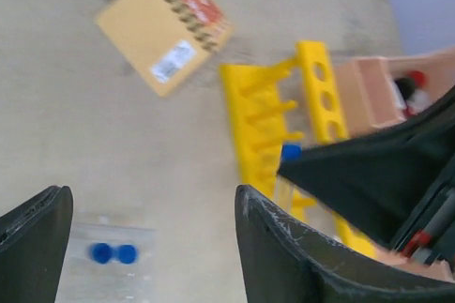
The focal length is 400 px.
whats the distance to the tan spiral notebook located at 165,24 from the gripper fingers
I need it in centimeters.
29
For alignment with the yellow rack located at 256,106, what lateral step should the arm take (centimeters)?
10 to the right
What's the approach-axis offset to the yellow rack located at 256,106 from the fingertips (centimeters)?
25
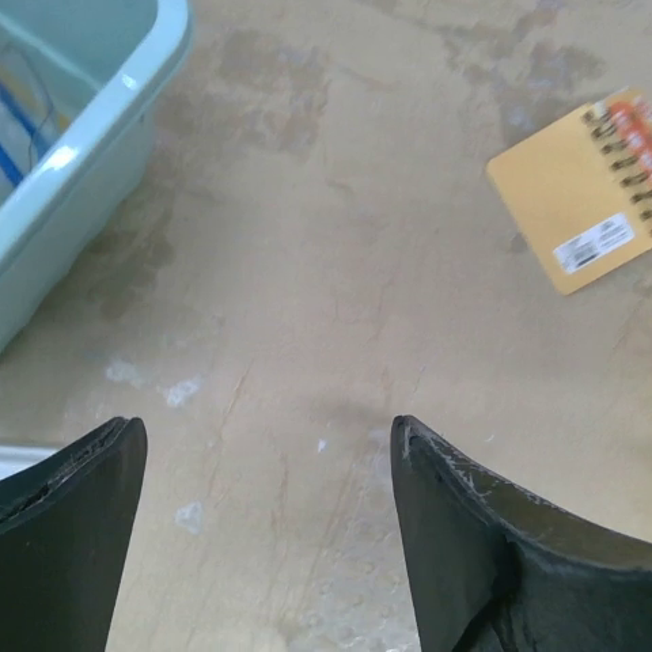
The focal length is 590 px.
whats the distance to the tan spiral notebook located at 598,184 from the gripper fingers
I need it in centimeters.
34
